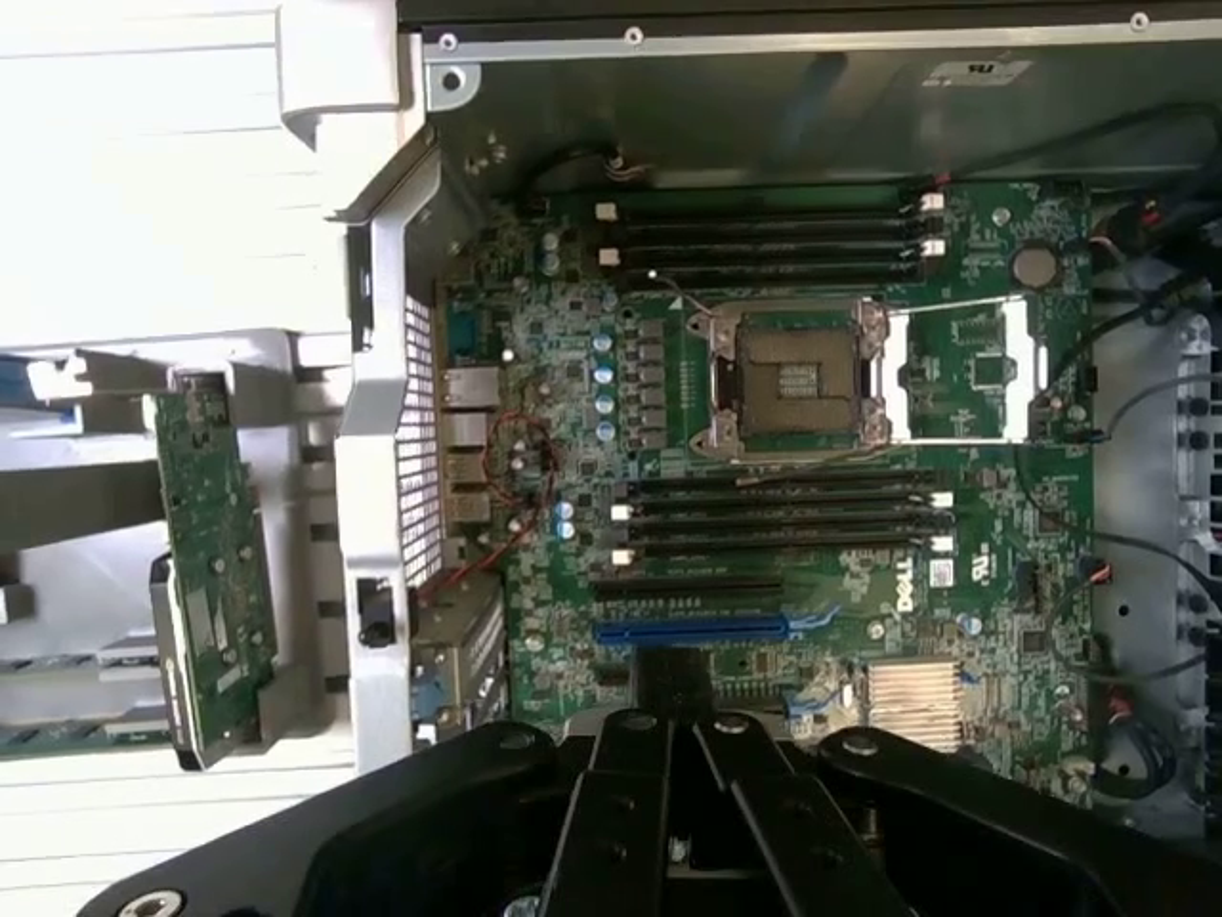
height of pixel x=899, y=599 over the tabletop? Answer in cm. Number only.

0.0

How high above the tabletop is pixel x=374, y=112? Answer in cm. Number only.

16.5

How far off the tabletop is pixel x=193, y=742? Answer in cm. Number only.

7.7

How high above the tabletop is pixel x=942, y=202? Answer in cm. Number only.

2.4

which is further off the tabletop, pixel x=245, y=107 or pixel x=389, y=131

pixel x=389, y=131

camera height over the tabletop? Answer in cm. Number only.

37.2

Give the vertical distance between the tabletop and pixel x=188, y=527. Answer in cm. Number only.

7.3

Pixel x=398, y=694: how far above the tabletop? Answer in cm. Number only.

16.4

